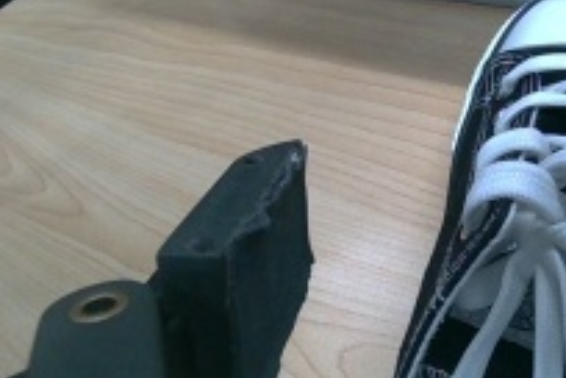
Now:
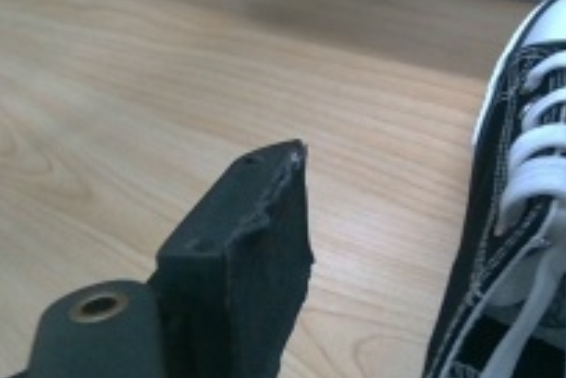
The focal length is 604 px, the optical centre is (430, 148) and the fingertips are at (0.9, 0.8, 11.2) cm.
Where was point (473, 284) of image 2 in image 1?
[437, 288]
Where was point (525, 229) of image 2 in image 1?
[485, 232]
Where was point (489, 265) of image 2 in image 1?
[452, 269]
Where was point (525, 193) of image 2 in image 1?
[487, 196]
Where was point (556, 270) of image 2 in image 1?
[523, 273]
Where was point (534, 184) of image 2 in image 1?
[495, 188]
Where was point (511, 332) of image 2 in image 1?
[480, 334]
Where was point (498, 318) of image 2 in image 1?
[467, 321]
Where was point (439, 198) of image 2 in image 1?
[423, 206]
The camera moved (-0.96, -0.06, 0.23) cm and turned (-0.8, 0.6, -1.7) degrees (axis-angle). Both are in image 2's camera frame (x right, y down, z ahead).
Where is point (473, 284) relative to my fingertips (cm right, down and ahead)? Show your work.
Same point in image 1: (437, 288)
Lens distortion: small
Without the rotation = (437, 288) rotated by (0.8, -0.6, 1.7) degrees = (427, 279)
Parallax in x = 427 - 473 = -46 px
Pixels from centre = 427 - 430 = -3 px
Depth = (focal length * move right - pixels from centre * move ahead) / parallax = (604 * (-0.96) - (-3) * 0.23) / (-46) = (-579.84 - (-0.69)) / (-46) = -579.15 / (-46) = 12.6 cm
Right of the camera = (x - centre x) * depth / focal length = (473 - 430) * 12.6 / 604 = 0.9 cm
Down from the camera = (y - centre y) * depth / focal length = (284 - 148) * 12.6 / 604 = 2.8 cm
Offset = (right, down, depth) - fingertips = (0.9, 2.8, 12.6) - (0.9, 0.8, 11.2) = (0.0, 2.0, 1.4) cm
Between the fingers? no
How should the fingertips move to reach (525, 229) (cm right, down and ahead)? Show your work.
Same point in image 1: (485, 232)
Lens distortion: small
Without the rotation = (485, 232) rotated by (0.8, -0.6, 1.7) degrees = (476, 225)
Parallax in x = 476 - 525 = -49 px
Pixels from centre = 476 - 430 = 46 px
Depth = (focal length * move right - pixels from centre * move ahead) / parallax = (604 * (-0.96) - 46 * 0.23) / (-49) = (-579.84 - 10.58) / (-49) = -590.42 / (-49) = 12.0 cm
Right of the camera = (x - centre x) * depth / focal length = (525 - 430) * 12.0 / 604 = 1.9 cm
Down from the camera = (y - centre y) * depth / focal length = (229 - 148) * 12.0 / 604 = 1.6 cm
Offset = (right, down, depth) - fingertips = (1.9, 1.6, 12.0) - (0.9, 0.8, 11.2) = (1.0, 0.8, 0.8) cm
Between the fingers? maybe
